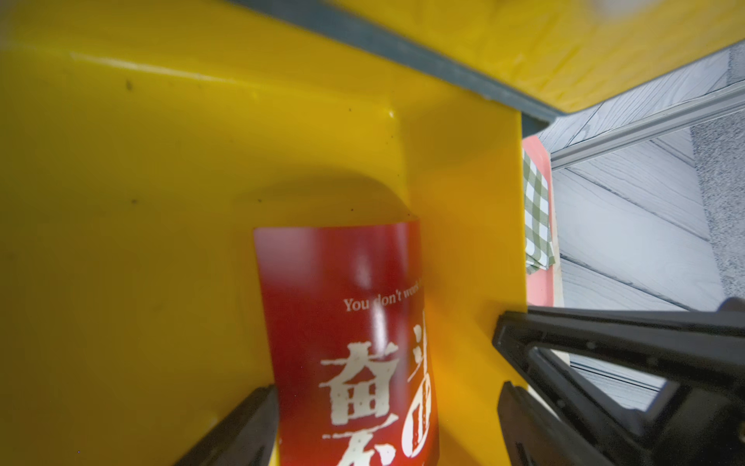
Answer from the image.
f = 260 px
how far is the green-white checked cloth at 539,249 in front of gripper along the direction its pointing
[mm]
Approximately 304 mm

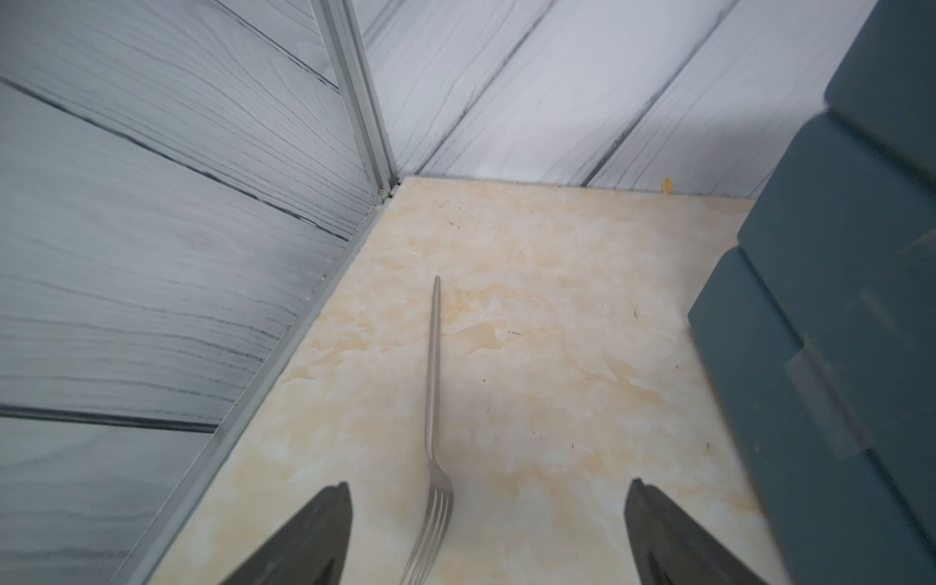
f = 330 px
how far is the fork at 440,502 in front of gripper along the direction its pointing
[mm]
Approximately 65 mm

